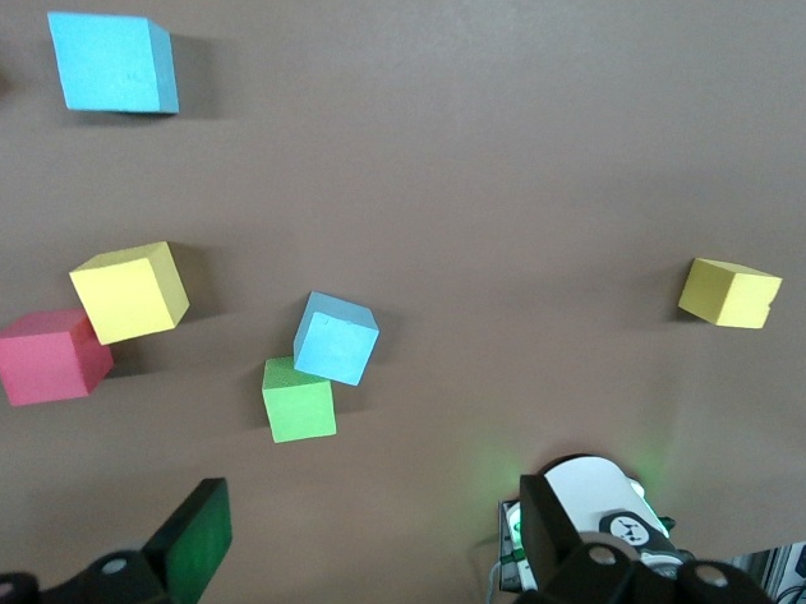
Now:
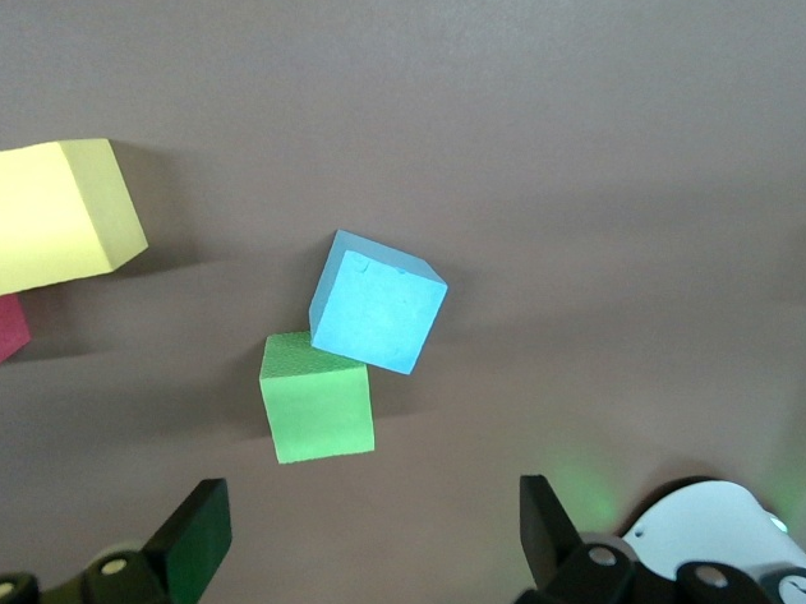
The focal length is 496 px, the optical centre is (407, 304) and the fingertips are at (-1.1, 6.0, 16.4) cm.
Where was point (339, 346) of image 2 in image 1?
[311, 369]
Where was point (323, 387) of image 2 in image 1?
[302, 394]
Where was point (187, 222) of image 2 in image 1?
[213, 289]
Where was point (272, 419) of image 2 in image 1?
[270, 414]
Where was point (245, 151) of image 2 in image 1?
[252, 244]
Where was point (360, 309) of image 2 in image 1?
[324, 346]
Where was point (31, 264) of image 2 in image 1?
[128, 326]
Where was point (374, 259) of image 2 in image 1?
[332, 316]
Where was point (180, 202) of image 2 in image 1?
[210, 277]
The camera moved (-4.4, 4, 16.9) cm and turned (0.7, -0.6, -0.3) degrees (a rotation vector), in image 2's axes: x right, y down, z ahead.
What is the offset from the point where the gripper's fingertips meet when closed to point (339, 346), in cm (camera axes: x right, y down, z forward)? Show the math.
Same point in image 1: (311, 369)
Lens distortion: small
With the camera's turn undone = (311, 369) rotated by (-0.7, 0.6, 0.3) degrees = (316, 375)
Disparity in y = 375 − 346 = 29 px
Pixels from centre = 375 − 304 = 71 px
Depth = (focal length × move down − pixels from centre × move ahead) / disparity = (496 × 4 − 71 × 16.9) / 29 = (1984 − 1199.9) / 29 = 784.1 / 29 = 27.0 cm
Right of the camera = (x − centre x) × depth / focal length = (339 − 407) × 27.0 / 496 = -3.7 cm
Down from the camera = (y − centre y) × depth / focal length = (346 − 304) × 27.0 / 496 = 2.3 cm
From the fingertips = (right, down, depth) − fingertips = (-3.7, 2.3, 27.0) − (-1.1, 6.0, 16.4) = (-2.6, -3.7, 10.6) cm
Is that point where the fingertips would close? no
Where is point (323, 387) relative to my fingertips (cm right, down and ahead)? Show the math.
Same point in image 1: (302, 394)
Lens distortion: small, but the parallax is too slight for a reliable depth
Depth ≈ 27.8 cm
Right of the camera = (x − centre x) × depth / focal length = (323 − 407) × 27.8 / 496 = -4.7 cm
Down from the camera = (y − centre y) × depth / focal length = (387 − 304) × 27.8 / 496 = 4.7 cm
From the fingertips = (right, down, depth) − fingertips = (-4.7, 4.7, 27.8) − (-1.1, 6.0, 16.4) = (-3.6, -1.3, 11.4) cm
Is that point where the fingertips would close? no
